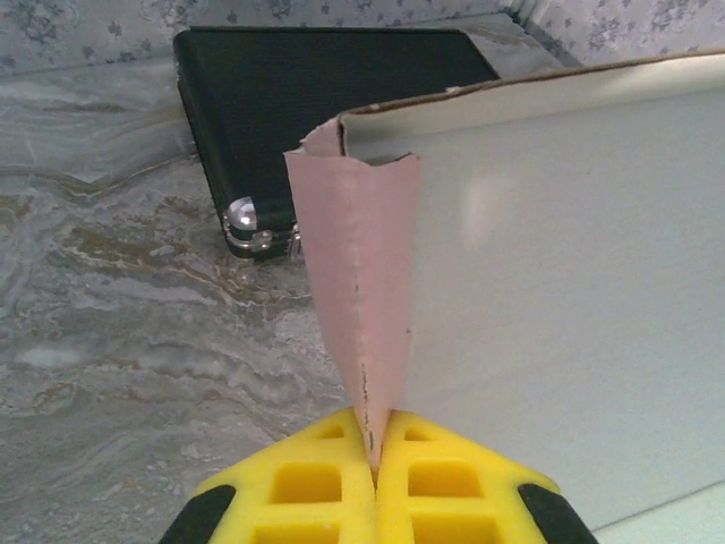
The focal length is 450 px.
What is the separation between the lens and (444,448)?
0.242ft

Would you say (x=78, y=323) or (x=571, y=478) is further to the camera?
(x=78, y=323)

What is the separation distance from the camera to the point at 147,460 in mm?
251

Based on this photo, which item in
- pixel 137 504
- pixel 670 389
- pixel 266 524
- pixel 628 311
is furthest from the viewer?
pixel 137 504

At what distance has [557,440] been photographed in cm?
14.2

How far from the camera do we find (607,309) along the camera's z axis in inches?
4.85

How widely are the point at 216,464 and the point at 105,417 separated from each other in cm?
7.0

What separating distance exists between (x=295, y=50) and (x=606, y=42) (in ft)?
1.71

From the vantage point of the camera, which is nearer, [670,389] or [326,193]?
[326,193]

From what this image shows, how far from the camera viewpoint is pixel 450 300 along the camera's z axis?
4.11 inches

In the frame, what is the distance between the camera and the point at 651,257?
119 millimetres

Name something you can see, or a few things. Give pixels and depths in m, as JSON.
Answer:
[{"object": "upright white panel", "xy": [566, 285], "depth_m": 0.114}]

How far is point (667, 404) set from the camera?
15.1cm

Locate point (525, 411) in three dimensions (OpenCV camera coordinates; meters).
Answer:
(0.047, 0.041, 0.131)

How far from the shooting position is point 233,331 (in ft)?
1.00

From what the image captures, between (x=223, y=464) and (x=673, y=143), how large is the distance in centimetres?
26.4

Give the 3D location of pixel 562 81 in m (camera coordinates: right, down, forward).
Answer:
(0.035, -0.035, 0.079)

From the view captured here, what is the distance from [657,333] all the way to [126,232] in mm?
328
